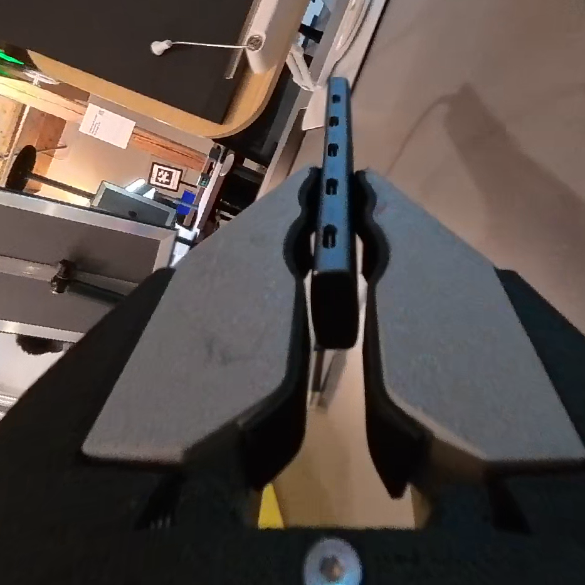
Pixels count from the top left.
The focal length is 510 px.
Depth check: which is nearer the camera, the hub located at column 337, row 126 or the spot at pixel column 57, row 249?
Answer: The hub located at column 337, row 126.
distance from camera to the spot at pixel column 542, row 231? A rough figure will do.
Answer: ~15 cm.
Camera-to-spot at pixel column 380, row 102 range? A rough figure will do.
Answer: ~33 cm.
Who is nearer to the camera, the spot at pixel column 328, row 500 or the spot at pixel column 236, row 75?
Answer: The spot at pixel column 328, row 500.
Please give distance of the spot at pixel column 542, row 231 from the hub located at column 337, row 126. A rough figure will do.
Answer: ~7 cm.
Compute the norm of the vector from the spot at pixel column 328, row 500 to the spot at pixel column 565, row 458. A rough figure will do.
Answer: ~18 cm.
